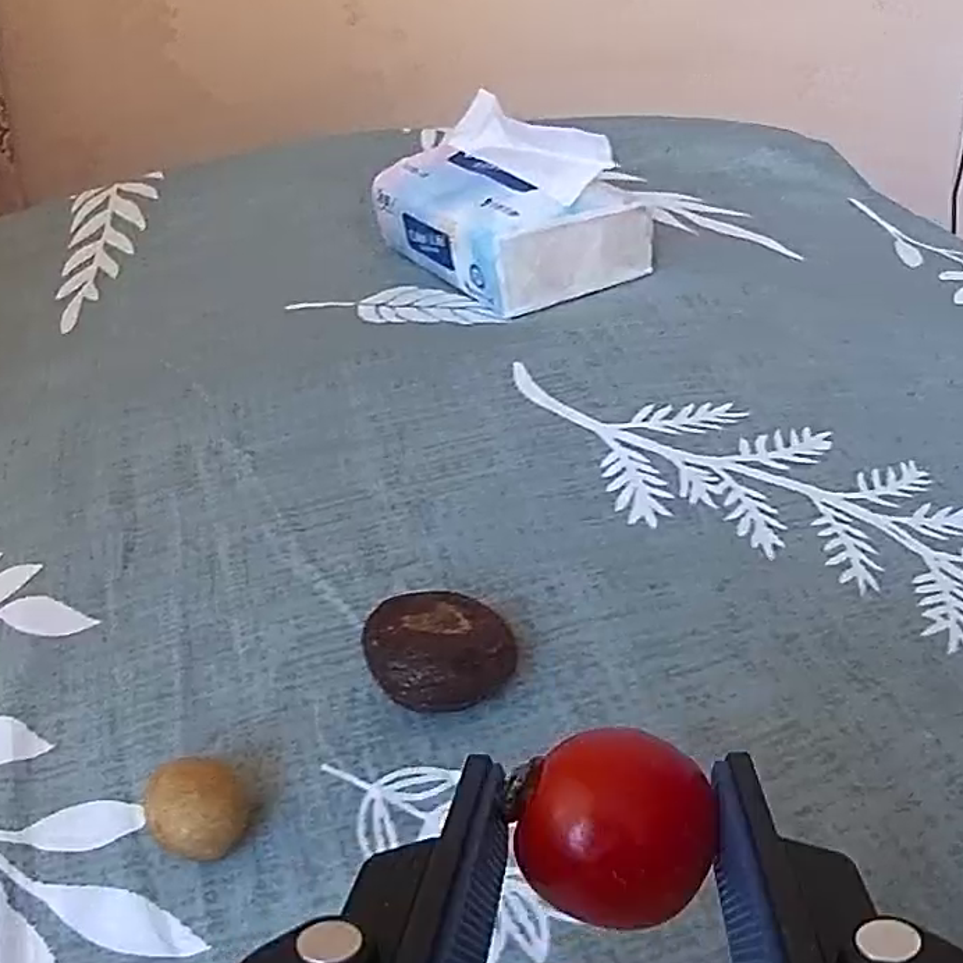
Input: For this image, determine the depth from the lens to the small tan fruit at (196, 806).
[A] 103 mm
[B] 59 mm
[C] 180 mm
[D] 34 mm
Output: [C]
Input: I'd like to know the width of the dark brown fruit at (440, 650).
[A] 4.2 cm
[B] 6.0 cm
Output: [A]
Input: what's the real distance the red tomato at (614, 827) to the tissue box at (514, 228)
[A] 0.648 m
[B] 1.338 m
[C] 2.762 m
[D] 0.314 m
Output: [D]
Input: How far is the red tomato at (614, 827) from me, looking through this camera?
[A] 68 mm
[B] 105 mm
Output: [B]
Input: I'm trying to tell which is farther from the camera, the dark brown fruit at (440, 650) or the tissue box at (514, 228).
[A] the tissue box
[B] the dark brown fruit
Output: [A]
